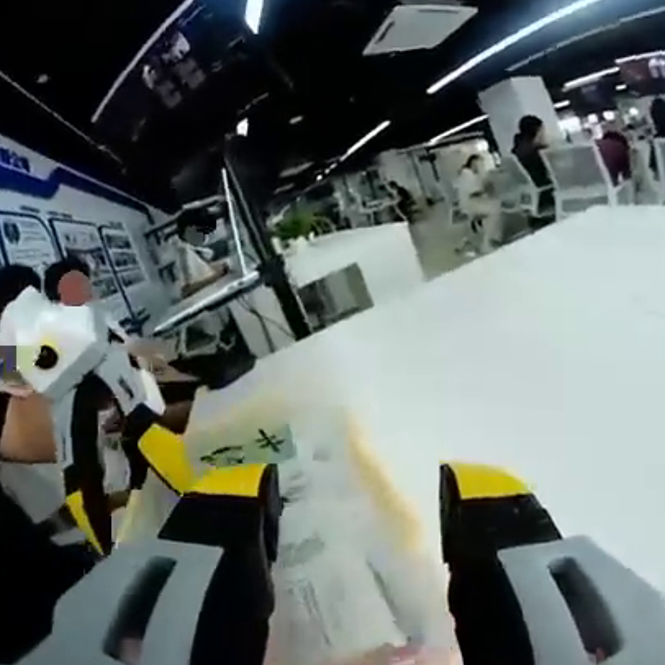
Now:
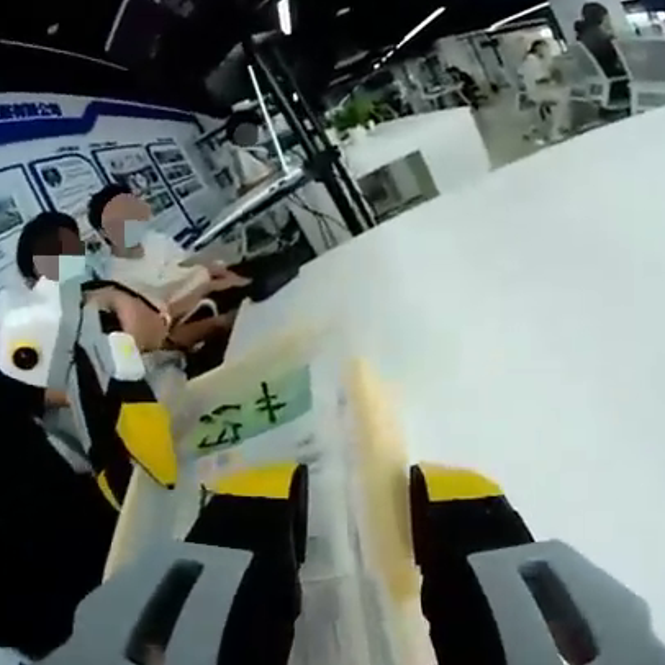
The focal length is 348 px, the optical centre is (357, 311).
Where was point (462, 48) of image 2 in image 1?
[402, 162]
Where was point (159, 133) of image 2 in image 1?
[112, 216]
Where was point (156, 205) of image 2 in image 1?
[102, 289]
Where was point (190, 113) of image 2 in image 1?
[142, 203]
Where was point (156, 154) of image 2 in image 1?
[106, 237]
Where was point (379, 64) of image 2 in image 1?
[321, 176]
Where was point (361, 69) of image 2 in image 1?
[304, 180]
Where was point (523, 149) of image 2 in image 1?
[455, 261]
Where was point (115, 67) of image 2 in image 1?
[85, 139]
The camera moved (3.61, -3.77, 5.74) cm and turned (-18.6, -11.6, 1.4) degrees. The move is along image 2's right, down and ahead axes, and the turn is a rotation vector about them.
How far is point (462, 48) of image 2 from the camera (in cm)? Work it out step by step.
Same point in image 1: (402, 162)
Lens distortion: too large to triangulate
Depth ≈ 369.9 cm
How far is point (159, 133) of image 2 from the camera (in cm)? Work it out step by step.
Same point in image 1: (112, 216)
Lens distortion: too large to triangulate
Depth ≈ 294.6 cm
